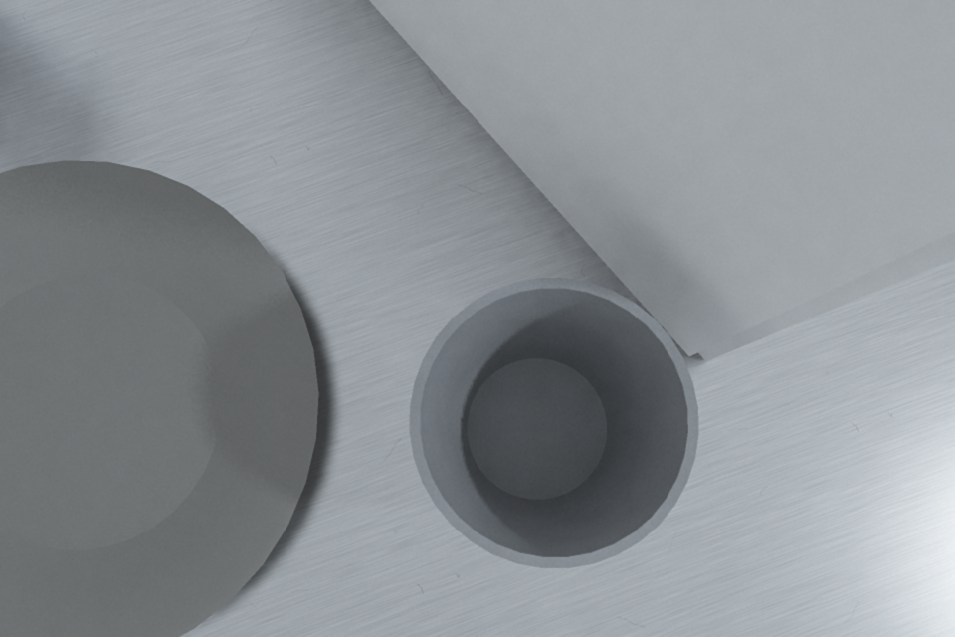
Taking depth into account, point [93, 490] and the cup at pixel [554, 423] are 16.8 cm apart.
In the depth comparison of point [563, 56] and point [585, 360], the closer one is point [563, 56].
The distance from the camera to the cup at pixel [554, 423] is 35.2 cm.
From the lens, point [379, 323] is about 36.2 cm away.
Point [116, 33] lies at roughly 37.8 cm from the camera.
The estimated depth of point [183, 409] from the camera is 35.3 cm.
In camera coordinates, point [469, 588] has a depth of 34.8 cm.
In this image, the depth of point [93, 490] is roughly 34.9 cm.
